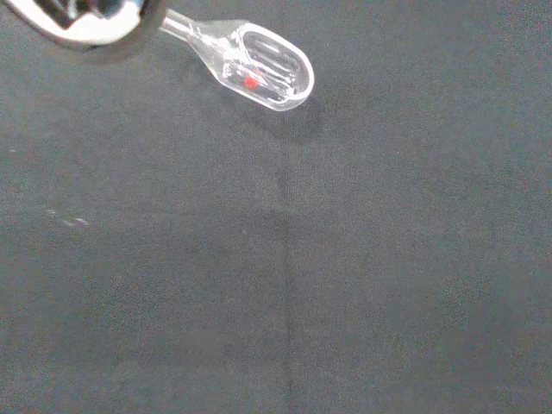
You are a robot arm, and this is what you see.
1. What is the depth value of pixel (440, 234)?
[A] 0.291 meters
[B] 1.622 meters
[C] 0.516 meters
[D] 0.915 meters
A
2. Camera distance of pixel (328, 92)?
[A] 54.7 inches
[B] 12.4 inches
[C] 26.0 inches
B
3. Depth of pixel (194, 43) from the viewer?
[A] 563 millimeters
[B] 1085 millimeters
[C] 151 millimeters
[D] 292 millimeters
D
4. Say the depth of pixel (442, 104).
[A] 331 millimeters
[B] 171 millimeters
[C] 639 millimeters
A
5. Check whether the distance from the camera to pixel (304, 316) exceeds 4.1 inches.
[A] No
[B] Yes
B
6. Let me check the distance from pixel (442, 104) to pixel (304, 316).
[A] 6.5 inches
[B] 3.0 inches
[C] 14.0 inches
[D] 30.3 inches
A
